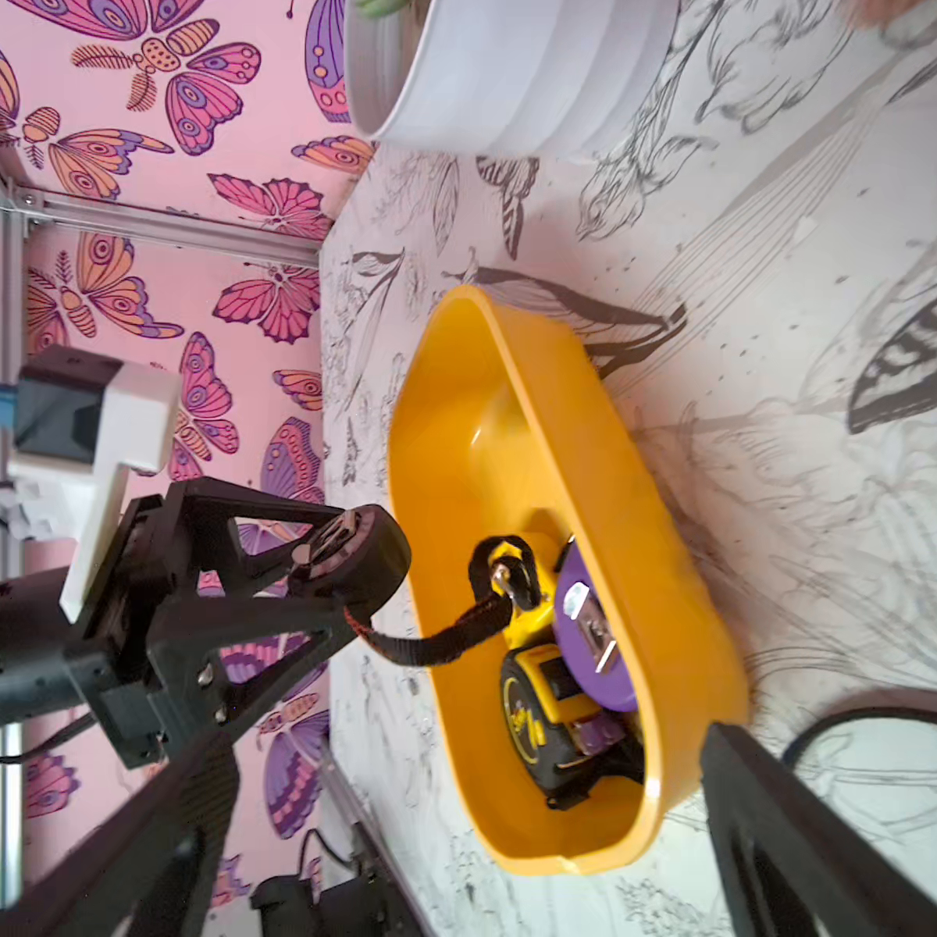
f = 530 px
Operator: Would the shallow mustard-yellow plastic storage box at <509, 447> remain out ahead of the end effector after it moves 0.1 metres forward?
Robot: Yes
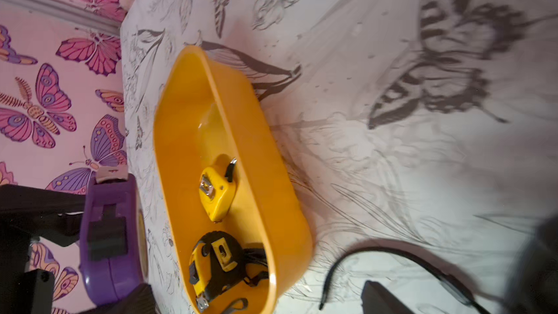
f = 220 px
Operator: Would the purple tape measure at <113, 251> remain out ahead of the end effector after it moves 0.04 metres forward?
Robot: No
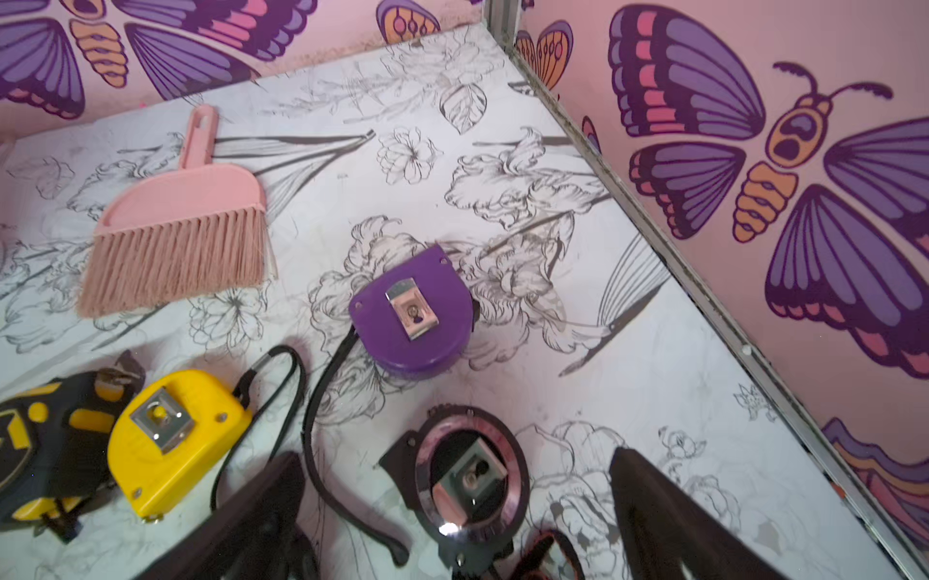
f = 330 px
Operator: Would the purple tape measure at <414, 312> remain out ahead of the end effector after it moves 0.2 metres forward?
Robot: No
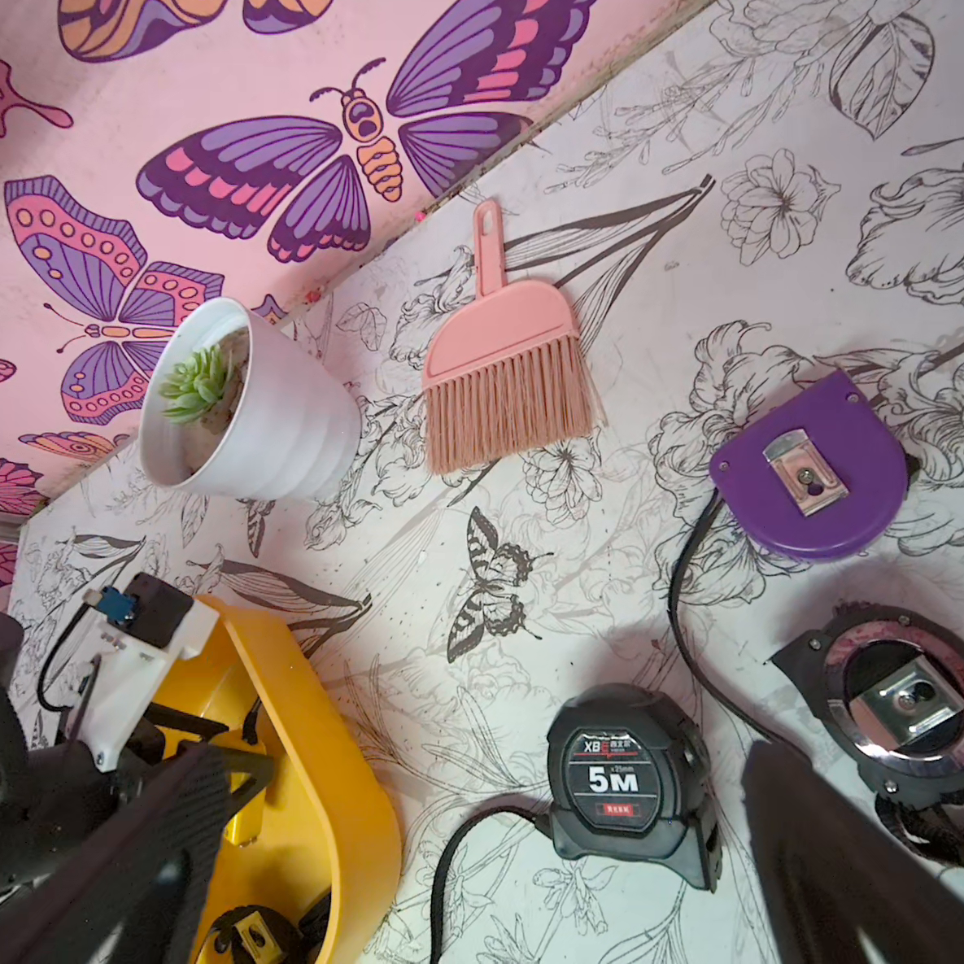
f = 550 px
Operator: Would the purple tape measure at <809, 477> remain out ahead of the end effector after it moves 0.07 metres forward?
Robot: Yes
